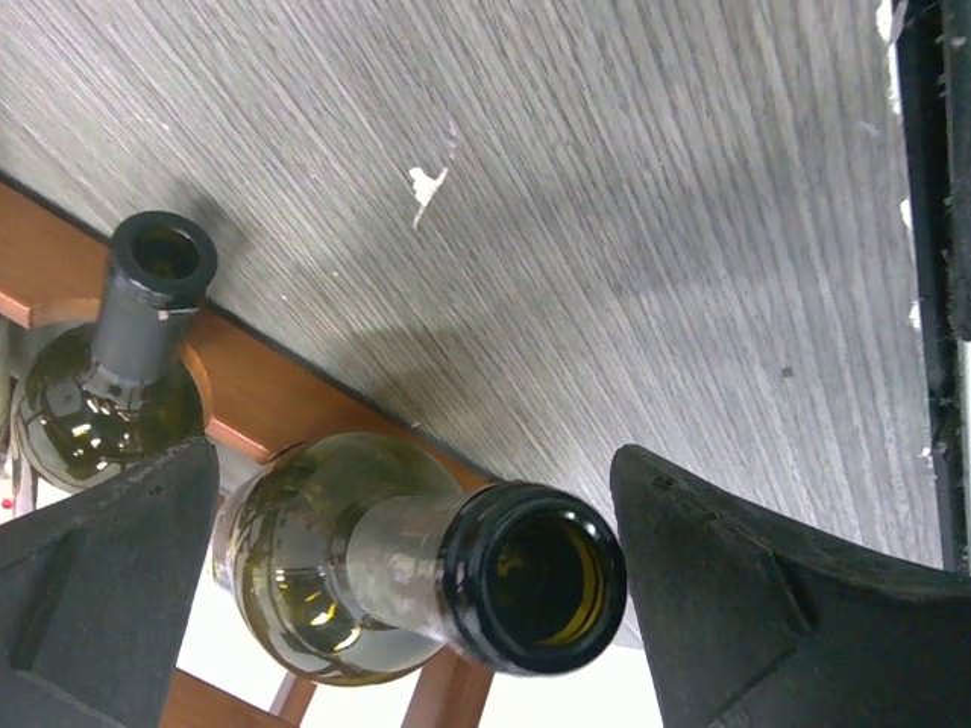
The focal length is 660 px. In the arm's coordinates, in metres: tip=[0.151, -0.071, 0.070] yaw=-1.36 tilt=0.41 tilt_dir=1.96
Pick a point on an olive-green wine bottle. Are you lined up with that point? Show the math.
Olive-green wine bottle: at (381, 564)
Where the gripper would land: (412, 446)
Gap right in the picture ≈ 0.006 m (as if seen from straight overhead; perspective puts the point's pixel left of the landing spot)
Gap up in the picture ≈ -0.001 m
Picture right, in the arm's axes = (cos(yaw), sin(yaw)) = (cos(-1.36), sin(-1.36)) = (0.209, -0.978)
Picture up, in the arm's axes = (-sin(yaw), cos(yaw)) = (0.978, 0.209)
Move = gap right × picture right + gap up × picture up = 0.006 × (0.209, -0.978) + (-0.001) × (0.978, 0.209) = (0.000, -0.006) m
New position = tip + move = (0.151, -0.071) + (0.000, -0.006) = (0.151, -0.077) m
Length of the move = √(0.000² + (-0.006)²) = 0.006 m
Lined up (within 0.02 m)? 0.006 < 0.02, so yes
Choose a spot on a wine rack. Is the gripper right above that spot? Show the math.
Wine rack: at (32, 261)
Where the gripper would land: (412, 446)
Gap right in the picture ≈ -0.157 m
Gap up in the picture ≈ -0.030 m (as if seen from straight overhead; perspective puts the point's pixel above the landing spot)
Picture right, in the arm's axes = (cos(yaw), sin(yaw)) = (cos(-1.36), sin(-1.36)) = (0.209, -0.978)
Picture up, in the arm's axes = (-sin(yaw), cos(yaw)) = (0.978, 0.209)
Move = gap right × picture right + gap up × picture up = -0.157 × (0.209, -0.978) + (-0.030) × (0.978, 0.209) = (-0.062, 0.147) m
New position = tip + move = (0.151, -0.071) + (-0.062, 0.147) = (0.089, 0.076) m
Length of the move = √((-0.062)² + 0.147²) = 0.160 m
Lined up (within 0.02 m)? 0.160 ≥ 0.02, so no
